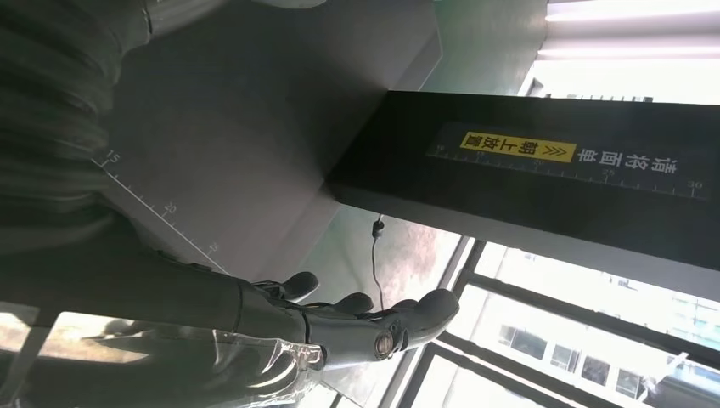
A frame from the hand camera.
What's the distance from my viewpoint to the point at column 261, row 159? Tell me briefly. The camera is 0.306 metres from the point at column 261, row 159.
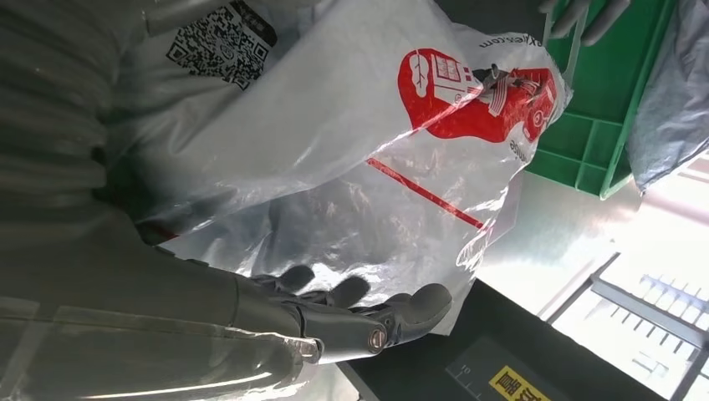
What's the distance from my viewpoint to the point at column 660, row 141? Tell me briefly. The camera is 0.331 metres from the point at column 660, row 141.
